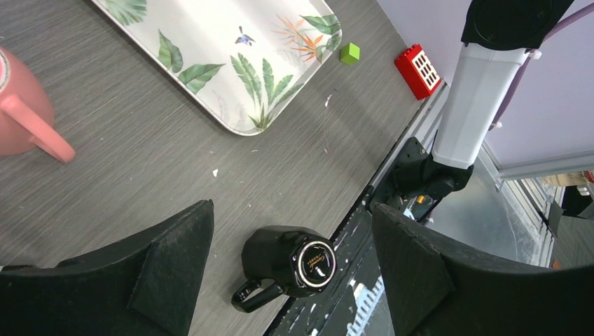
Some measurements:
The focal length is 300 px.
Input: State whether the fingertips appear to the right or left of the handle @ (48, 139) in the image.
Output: right
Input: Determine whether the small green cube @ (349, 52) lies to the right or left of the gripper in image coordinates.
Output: right
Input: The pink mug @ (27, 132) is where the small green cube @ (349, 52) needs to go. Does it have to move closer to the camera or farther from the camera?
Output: closer
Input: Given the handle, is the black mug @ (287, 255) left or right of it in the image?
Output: right
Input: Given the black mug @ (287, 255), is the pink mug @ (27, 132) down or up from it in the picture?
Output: up
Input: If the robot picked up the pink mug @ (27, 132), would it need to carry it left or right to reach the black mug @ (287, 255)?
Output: right
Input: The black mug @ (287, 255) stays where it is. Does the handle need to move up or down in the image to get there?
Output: down
